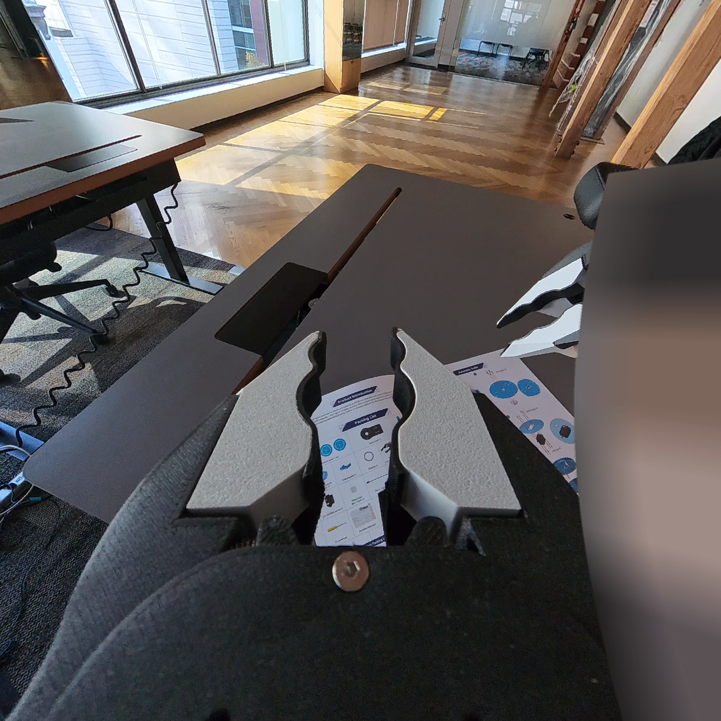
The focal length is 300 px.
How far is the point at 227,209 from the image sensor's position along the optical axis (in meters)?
2.377

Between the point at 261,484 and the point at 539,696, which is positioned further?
the point at 261,484

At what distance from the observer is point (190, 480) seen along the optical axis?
0.069 metres

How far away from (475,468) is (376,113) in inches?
238.16

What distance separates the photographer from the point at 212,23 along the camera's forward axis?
3472mm

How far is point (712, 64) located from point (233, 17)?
4766 mm

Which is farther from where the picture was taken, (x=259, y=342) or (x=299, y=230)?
(x=299, y=230)

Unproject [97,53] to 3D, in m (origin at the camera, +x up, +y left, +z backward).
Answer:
(2.681, 2.297, -2.645)

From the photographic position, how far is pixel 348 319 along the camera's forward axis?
1.836 ft

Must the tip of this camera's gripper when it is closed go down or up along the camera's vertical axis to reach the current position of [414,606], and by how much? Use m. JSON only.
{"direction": "down", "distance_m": 0.052}

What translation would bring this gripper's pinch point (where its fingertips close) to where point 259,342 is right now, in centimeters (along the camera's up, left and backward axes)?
(1.6, 17.0, -35.6)

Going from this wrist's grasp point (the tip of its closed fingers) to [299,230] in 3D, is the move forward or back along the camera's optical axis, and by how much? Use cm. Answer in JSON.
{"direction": "forward", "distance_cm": 59.9}

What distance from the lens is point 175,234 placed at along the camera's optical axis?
209.0 centimetres

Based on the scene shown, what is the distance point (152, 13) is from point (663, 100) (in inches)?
171.68

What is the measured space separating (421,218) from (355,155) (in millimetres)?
3251

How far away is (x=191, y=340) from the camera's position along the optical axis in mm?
498

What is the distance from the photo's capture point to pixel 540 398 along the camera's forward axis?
48.0 centimetres

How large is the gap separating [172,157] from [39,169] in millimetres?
375

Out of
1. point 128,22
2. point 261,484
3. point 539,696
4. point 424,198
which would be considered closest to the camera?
point 539,696

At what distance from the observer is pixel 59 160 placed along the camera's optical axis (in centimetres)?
93.6

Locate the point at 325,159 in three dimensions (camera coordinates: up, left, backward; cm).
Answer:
(216.6, 37.5, -326.4)

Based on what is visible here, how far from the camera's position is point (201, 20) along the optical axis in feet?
10.925

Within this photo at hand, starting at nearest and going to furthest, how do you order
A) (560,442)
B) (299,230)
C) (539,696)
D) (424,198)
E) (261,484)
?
1. (539,696)
2. (261,484)
3. (560,442)
4. (299,230)
5. (424,198)

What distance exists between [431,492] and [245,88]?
5.272 meters

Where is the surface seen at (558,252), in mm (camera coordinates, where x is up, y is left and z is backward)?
(280, -515, -785)

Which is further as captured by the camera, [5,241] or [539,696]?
[5,241]

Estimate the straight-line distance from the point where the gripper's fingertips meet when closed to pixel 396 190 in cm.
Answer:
98.4
